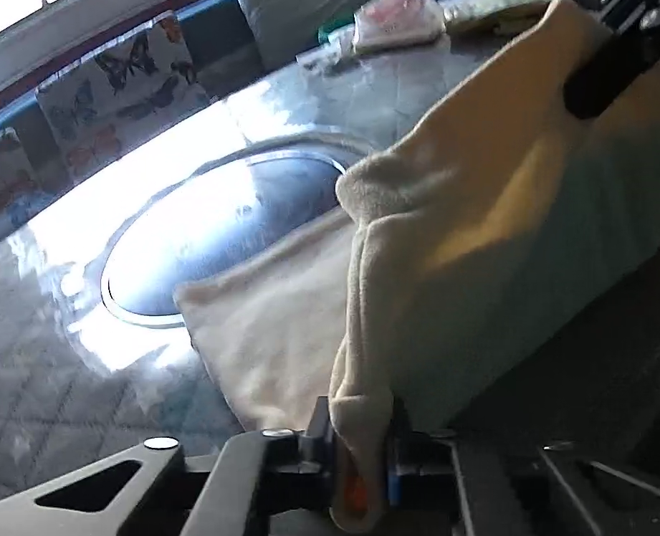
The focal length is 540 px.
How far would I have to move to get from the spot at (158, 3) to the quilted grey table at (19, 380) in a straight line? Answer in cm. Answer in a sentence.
The vector from the spot at (158, 3) to the quilted grey table at (19, 380) has a length of 235.6 cm.
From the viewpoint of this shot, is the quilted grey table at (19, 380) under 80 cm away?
Yes
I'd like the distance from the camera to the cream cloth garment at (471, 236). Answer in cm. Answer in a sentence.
The estimated depth of the cream cloth garment at (471, 236) from the camera is 15.7 cm.
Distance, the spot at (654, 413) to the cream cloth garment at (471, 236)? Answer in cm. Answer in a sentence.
As the crow flies, the spot at (654, 413) to the cream cloth garment at (471, 236) is 12.7 cm.
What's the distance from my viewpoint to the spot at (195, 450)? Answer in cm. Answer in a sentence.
The spot at (195, 450) lies at roughly 26.0 cm from the camera.
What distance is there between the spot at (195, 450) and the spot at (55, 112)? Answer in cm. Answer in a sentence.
The actual distance between the spot at (195, 450) and the spot at (55, 112) is close to 180.6 cm.
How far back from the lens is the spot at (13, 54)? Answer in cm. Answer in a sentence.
The picture puts the spot at (13, 54) at a depth of 206.4 cm.
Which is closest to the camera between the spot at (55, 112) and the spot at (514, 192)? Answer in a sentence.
Comparing how far the spot at (55, 112) and the spot at (514, 192) are from the camera, the nearer is the spot at (514, 192).
